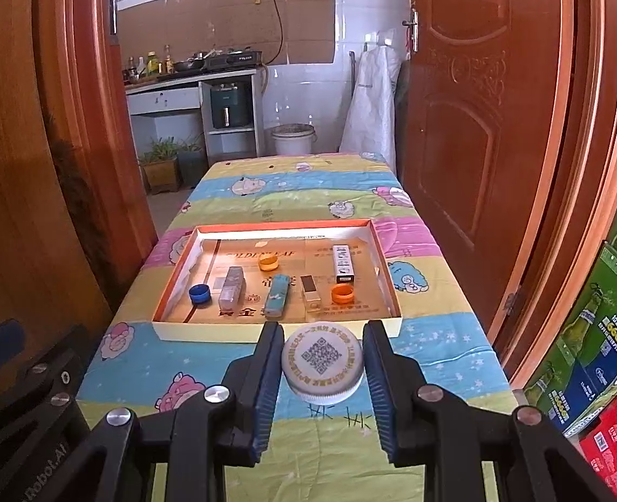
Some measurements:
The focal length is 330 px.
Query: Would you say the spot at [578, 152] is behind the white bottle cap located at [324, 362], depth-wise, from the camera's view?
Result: Yes
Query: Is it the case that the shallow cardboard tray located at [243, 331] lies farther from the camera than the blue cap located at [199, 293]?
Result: No
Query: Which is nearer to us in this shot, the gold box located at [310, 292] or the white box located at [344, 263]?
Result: The gold box sits closer.
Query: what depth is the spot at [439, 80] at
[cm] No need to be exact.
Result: About 96 cm.
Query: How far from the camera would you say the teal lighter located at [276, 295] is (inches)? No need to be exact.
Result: Roughly 16 in.
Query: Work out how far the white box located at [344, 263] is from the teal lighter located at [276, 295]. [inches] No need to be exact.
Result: 5 in or so.
